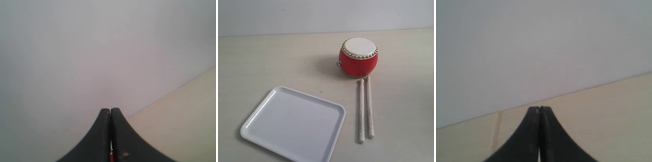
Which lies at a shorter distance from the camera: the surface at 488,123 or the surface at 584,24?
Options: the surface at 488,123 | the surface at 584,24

the surface at 584,24

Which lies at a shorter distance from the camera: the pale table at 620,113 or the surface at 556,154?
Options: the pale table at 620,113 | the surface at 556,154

the surface at 556,154

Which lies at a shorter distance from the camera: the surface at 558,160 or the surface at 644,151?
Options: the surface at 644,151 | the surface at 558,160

the surface at 558,160

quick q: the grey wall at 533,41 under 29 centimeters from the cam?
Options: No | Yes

No

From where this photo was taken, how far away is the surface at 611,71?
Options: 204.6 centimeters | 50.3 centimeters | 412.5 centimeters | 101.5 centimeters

50.3 centimeters

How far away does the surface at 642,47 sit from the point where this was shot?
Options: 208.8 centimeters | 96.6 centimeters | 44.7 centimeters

44.7 centimeters

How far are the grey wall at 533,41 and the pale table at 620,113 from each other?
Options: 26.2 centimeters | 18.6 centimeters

26.2 centimeters

